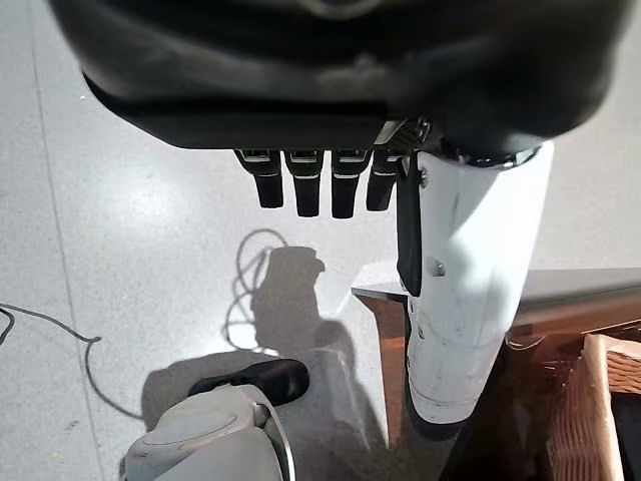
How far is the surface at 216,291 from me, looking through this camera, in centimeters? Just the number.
53.8
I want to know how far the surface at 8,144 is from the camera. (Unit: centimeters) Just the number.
53.4
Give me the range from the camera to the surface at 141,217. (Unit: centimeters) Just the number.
54.5
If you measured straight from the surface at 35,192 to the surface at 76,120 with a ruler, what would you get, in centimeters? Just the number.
14.1
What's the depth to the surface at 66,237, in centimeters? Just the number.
51.8
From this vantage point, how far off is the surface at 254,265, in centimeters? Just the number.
56.0
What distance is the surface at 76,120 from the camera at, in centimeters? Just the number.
56.3
